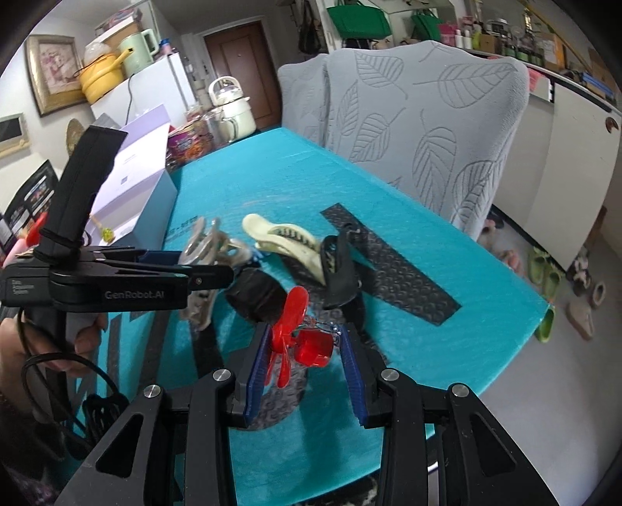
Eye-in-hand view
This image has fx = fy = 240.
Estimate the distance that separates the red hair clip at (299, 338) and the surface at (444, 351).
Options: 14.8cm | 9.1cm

9.1cm

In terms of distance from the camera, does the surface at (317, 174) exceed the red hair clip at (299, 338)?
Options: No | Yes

Yes

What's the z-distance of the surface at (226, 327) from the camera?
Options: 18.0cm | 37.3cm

18.0cm

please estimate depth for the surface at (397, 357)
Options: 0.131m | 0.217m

0.131m

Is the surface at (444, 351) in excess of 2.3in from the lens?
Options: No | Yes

Yes

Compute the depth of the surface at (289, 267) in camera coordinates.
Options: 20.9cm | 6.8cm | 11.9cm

20.9cm

